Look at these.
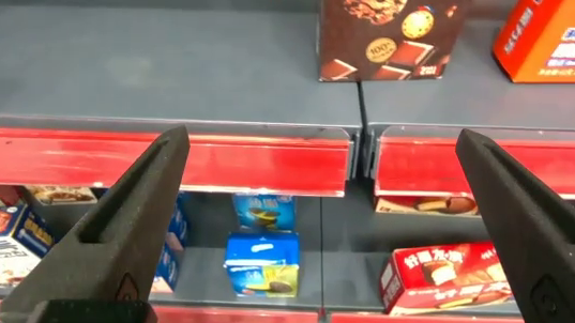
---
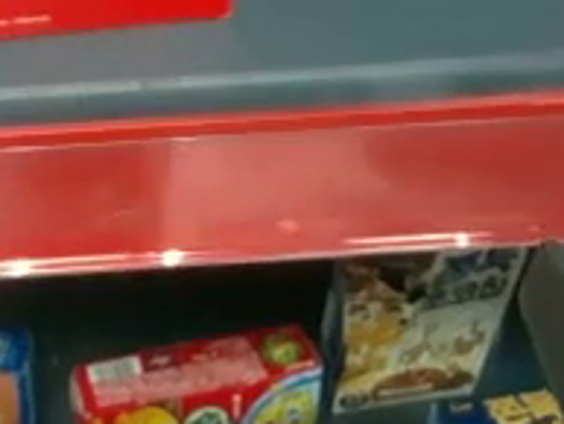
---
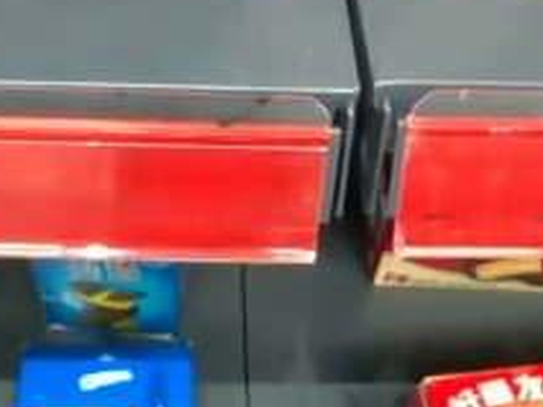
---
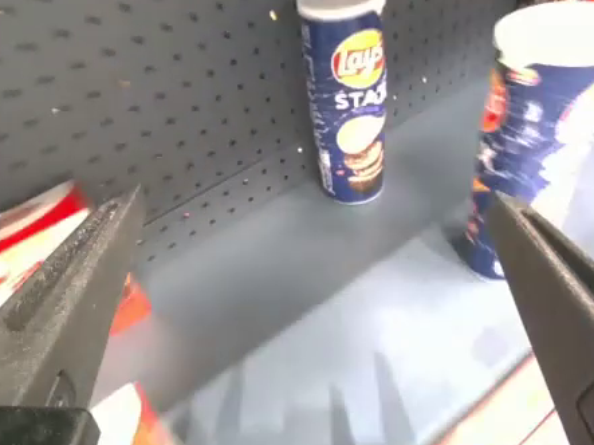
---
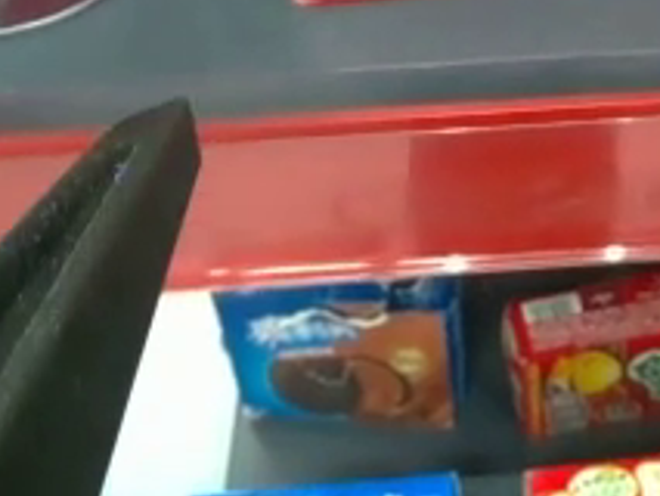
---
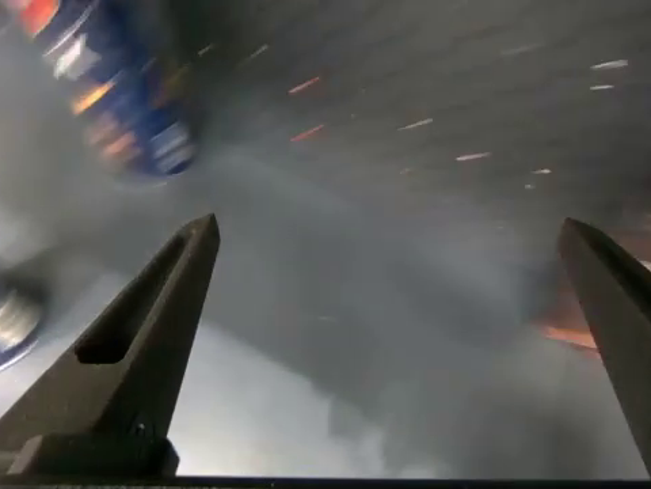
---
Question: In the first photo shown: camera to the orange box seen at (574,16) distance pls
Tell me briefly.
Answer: It's 8.0 inches away.

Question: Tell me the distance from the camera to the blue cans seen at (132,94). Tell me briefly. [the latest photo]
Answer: Close to 12.1 inches.

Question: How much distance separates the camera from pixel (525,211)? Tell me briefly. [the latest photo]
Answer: Somewhere near 12.7 inches.

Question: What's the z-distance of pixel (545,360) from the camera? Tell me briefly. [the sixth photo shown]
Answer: About 13.0 inches.

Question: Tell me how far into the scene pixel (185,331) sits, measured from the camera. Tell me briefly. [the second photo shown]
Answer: The camera is 24.7 inches from pixel (185,331).

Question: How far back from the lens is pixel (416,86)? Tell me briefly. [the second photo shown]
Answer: 10.5 inches or so.

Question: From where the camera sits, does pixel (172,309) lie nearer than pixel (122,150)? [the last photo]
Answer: yes

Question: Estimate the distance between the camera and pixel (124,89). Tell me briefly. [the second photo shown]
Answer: Pixel (124,89) sits about 9.9 inches away.

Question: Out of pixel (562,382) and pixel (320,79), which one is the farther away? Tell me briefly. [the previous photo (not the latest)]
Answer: Pixel (562,382), it's more distant.

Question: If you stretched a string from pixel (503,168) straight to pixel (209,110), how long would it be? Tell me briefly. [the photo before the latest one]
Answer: Around 2.7 inches.

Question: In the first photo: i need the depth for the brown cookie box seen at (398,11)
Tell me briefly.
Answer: Looks like 8.2 inches.

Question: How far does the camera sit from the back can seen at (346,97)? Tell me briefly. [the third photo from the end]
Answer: It's roughly 15.7 inches from the lens.

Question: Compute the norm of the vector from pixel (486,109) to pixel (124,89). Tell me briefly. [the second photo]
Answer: Close to 3.7 inches.

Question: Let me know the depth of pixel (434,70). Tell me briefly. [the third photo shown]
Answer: 8.9 inches, roughly.

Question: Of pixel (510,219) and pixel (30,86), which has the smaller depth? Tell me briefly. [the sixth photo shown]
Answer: That's pixel (510,219).

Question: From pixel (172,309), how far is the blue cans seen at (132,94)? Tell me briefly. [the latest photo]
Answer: Somewhere around 10.2 inches.

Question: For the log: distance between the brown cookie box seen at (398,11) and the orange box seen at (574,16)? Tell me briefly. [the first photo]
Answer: Best guess: 4.2 inches.

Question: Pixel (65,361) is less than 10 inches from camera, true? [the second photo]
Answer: no

